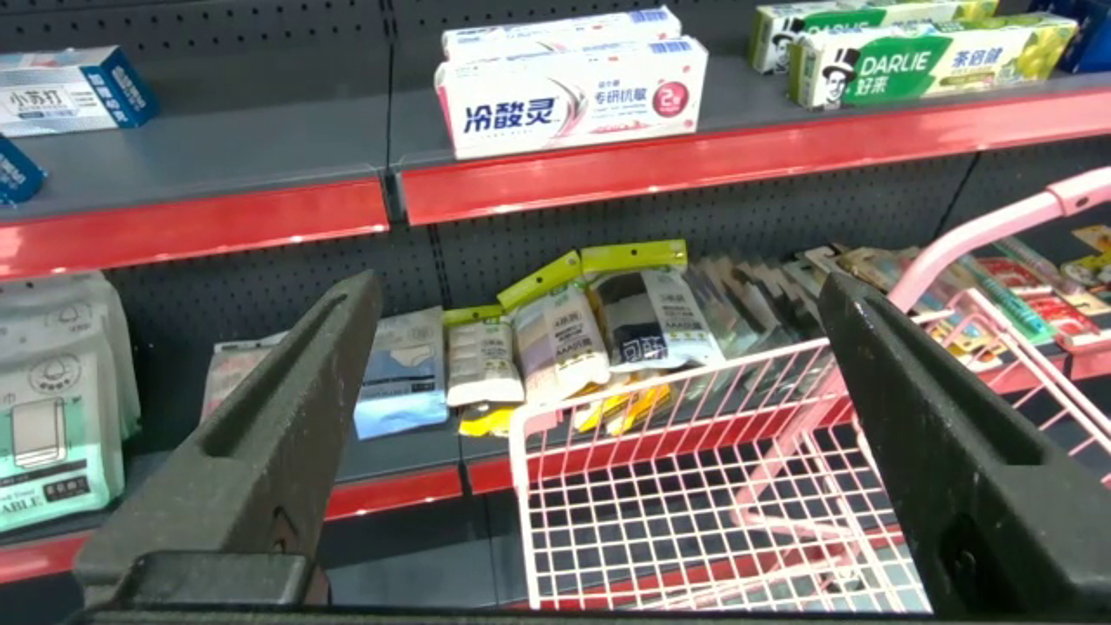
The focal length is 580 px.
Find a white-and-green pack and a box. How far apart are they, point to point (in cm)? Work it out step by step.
White-and-green pack: pixel (858, 66), depth ≈ 46.1 cm
Box: pixel (72, 89), depth ≈ 45.7 cm
Gap in the image plane ≈ 62.8 cm
Depth gap = 46.1 − 45.7 = 0.4 cm
Distance = √(gap in the image plane² + depth gap²) = √(62.8² + 0.4²) = 62.8 cm
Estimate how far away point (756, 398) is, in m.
0.788
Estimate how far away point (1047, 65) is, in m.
0.513
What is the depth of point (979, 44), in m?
0.477
